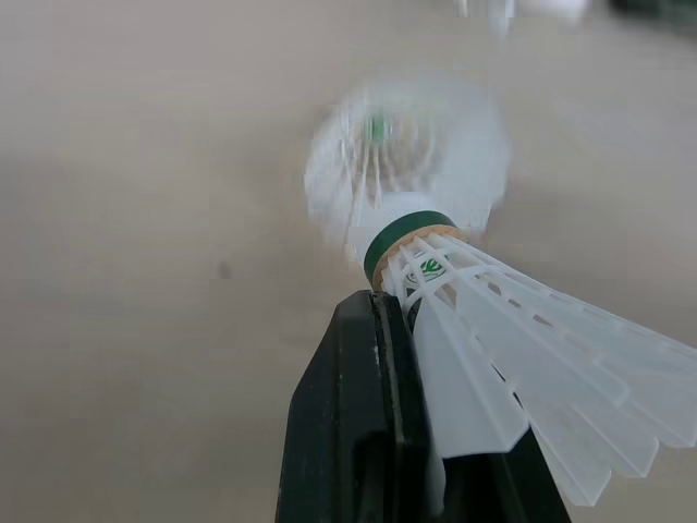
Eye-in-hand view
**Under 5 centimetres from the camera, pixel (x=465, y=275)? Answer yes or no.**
No.

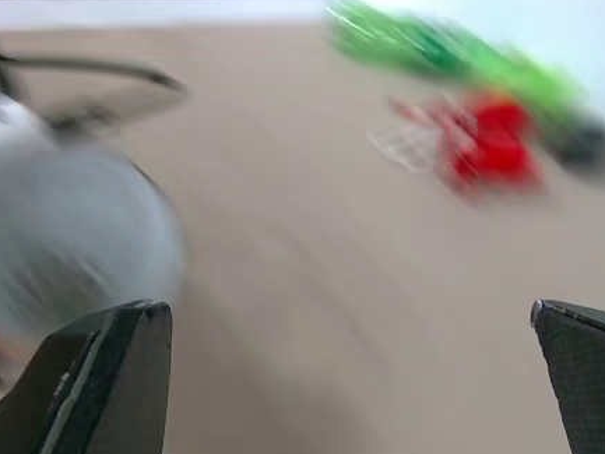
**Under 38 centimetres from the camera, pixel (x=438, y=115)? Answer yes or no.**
No.

